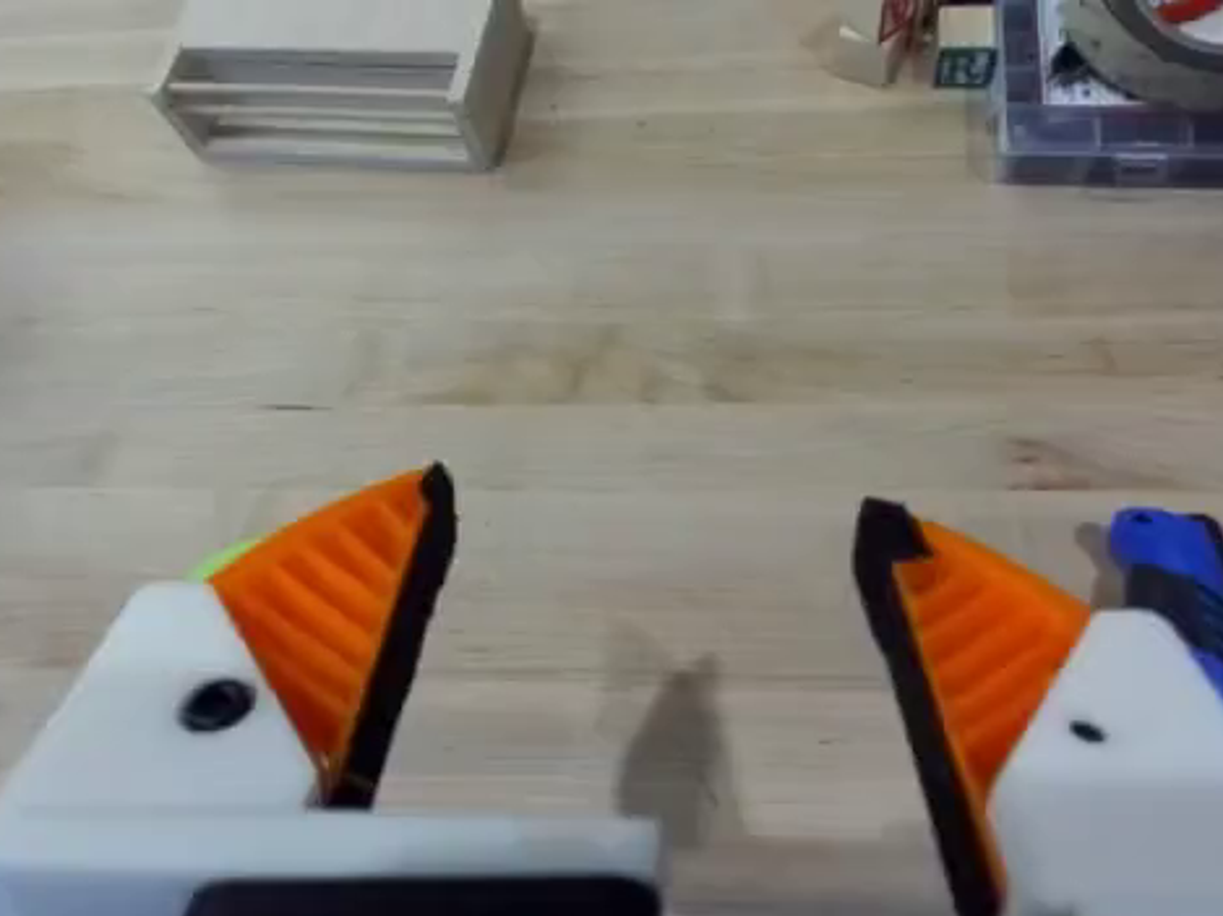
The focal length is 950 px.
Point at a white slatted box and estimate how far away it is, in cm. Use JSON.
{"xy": [348, 66], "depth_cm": 52.1}
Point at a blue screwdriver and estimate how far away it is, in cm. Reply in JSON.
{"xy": [1179, 588], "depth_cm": 37.0}
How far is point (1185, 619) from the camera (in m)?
0.365
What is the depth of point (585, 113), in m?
0.547
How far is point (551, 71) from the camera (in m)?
0.564
